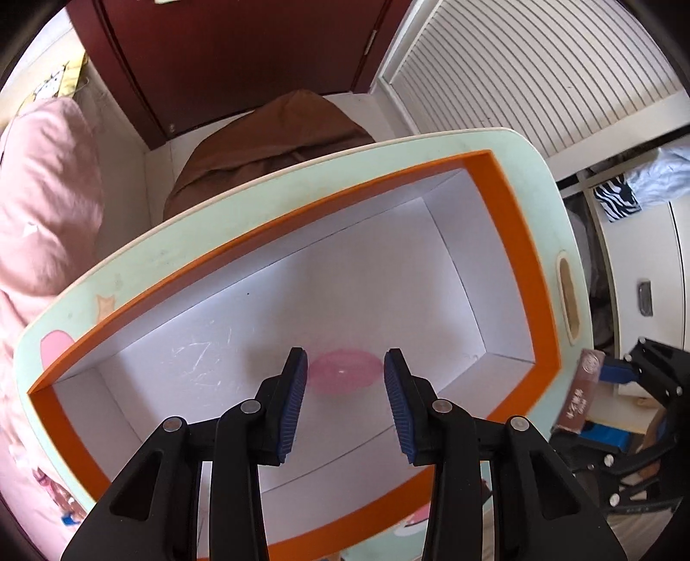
Comparing how far the brown cushion near (267, 142) and the spot at pixel (315, 318) are from the camera, the nearer is the spot at pixel (315, 318).
The camera depth at the spot at pixel (334, 233) is 14.3cm.
The estimated depth of the spot at pixel (153, 392) from the camera is 11.4cm.
